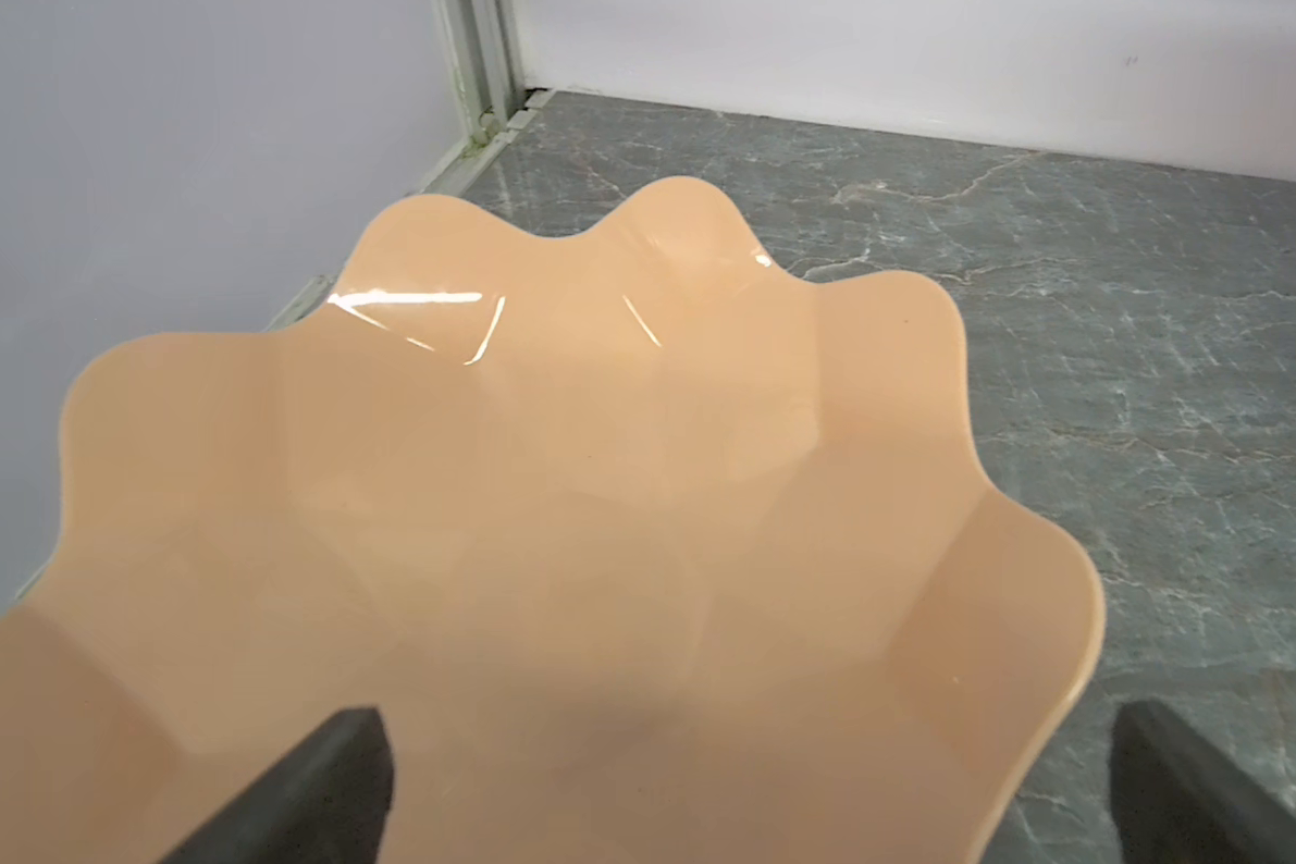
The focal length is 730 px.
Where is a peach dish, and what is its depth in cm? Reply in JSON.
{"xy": [581, 482], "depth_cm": 24.6}
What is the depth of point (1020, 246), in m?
0.361
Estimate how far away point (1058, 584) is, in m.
0.160
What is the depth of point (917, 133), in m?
0.466
